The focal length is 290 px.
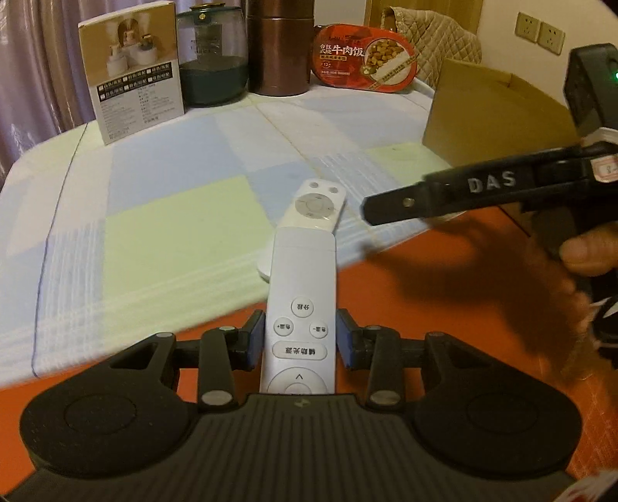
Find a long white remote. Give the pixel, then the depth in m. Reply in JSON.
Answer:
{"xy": [299, 278], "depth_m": 0.157}

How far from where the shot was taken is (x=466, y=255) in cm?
22.6

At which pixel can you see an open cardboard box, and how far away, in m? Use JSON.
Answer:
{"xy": [494, 112], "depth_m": 0.233}

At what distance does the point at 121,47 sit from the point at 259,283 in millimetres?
340

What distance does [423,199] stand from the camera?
12.9 centimetres

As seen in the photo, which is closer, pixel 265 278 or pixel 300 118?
pixel 265 278

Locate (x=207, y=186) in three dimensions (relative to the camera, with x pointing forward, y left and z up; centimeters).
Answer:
(26.4, 9.1, 5.7)

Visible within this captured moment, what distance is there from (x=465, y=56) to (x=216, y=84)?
0.712m

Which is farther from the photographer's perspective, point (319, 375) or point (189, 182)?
point (189, 182)

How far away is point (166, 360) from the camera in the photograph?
76 mm

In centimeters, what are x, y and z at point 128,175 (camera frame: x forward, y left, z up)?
(27.4, 19.4, 7.9)

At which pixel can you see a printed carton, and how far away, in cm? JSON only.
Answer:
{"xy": [135, 73], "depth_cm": 28.2}

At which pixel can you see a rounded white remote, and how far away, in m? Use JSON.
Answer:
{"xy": [315, 207], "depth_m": 0.240}

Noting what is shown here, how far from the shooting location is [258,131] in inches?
13.51

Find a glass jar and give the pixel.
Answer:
(213, 66)

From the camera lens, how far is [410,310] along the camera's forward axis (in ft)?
0.620

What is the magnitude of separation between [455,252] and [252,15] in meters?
0.435

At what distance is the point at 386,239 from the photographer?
23.1 centimetres

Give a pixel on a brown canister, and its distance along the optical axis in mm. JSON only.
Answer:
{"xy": [278, 50], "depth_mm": 378}

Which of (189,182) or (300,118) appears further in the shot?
(300,118)

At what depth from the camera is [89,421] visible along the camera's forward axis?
4.2 cm

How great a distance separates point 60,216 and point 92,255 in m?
0.091

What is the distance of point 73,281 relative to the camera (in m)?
0.181
